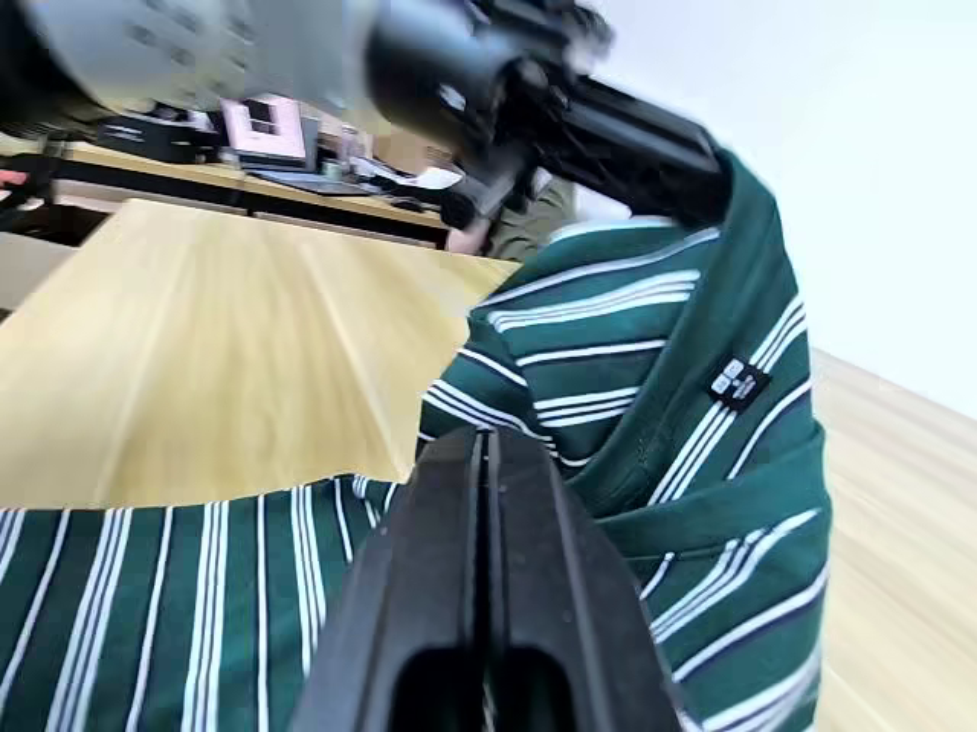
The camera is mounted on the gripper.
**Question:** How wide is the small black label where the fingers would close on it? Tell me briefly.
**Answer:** Just about 1.3 cm.

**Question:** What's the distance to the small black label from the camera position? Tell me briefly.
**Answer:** 14.3 cm from the camera.

